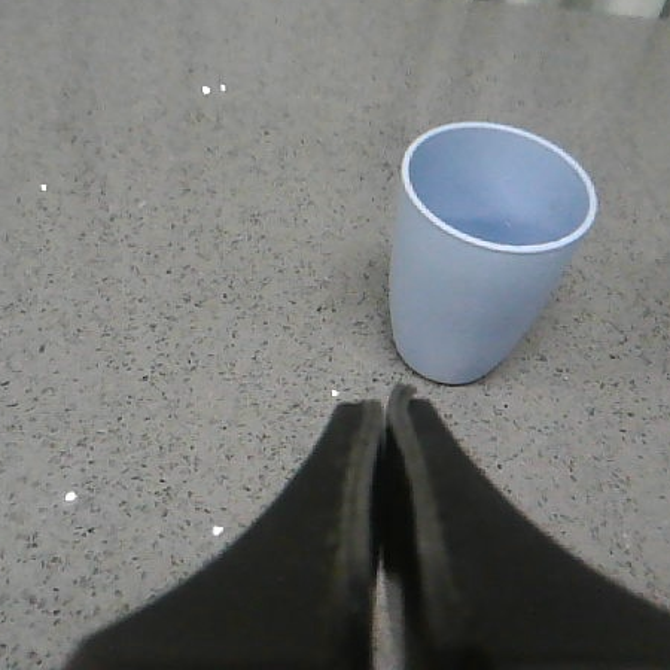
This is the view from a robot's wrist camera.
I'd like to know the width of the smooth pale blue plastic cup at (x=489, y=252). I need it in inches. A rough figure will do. approximately 3 in
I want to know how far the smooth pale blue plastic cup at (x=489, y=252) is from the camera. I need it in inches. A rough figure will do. approximately 10 in
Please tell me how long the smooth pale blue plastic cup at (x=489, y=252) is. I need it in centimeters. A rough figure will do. approximately 12 cm
